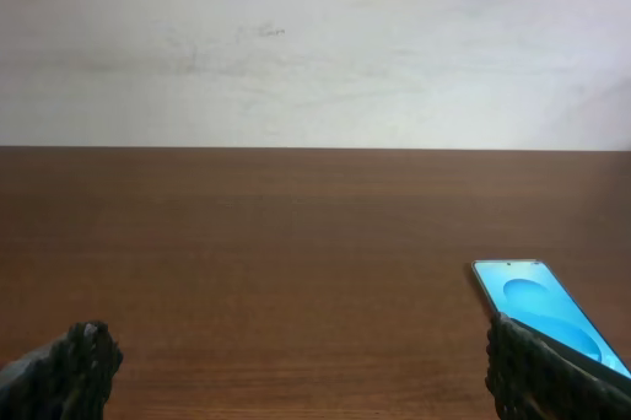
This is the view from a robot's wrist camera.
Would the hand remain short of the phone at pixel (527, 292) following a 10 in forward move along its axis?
No
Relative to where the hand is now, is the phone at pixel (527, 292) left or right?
Right
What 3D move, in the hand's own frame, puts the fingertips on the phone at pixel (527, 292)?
Right: 7.5 in, down: 5.9 in, forward: 7.8 in
